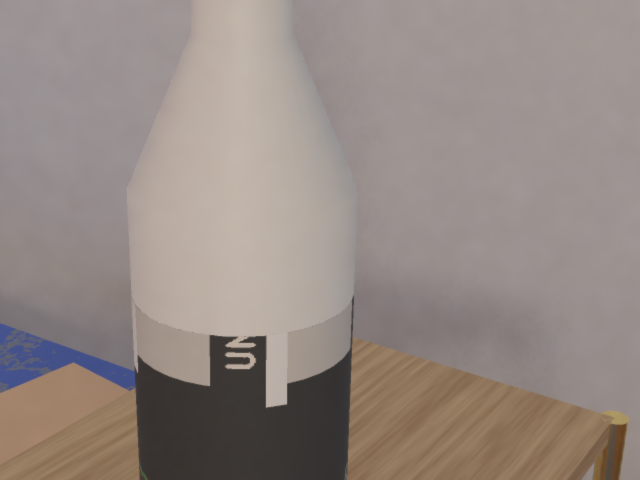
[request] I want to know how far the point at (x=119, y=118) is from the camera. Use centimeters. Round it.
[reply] Depth: 123 centimeters.
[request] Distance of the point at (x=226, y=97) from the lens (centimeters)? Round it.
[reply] Its depth is about 30 centimeters.
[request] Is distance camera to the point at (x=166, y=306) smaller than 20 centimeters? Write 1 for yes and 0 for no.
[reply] 0
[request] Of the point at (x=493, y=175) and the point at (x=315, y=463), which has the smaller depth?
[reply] I'd say the point at (x=315, y=463).
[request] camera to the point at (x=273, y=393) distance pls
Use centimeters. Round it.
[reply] Around 32 centimeters.
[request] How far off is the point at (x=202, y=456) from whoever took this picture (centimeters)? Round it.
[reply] Close to 33 centimeters.
